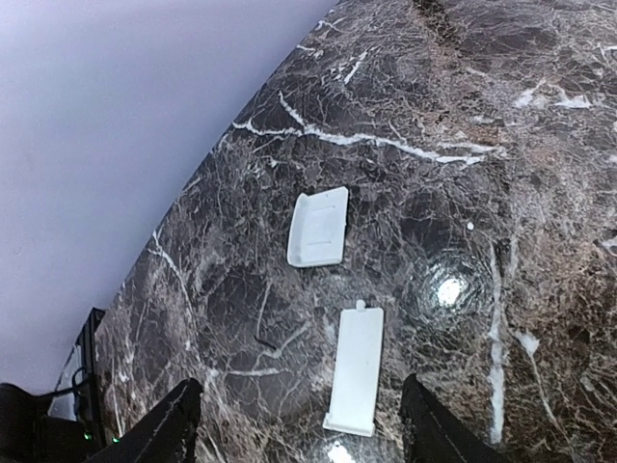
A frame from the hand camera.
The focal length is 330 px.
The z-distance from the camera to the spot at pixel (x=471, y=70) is 7 in.
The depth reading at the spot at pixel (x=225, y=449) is 7 in.
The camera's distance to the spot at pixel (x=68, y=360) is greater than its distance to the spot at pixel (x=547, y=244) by 13 in.
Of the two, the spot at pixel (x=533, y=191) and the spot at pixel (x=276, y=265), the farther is the spot at pixel (x=276, y=265).
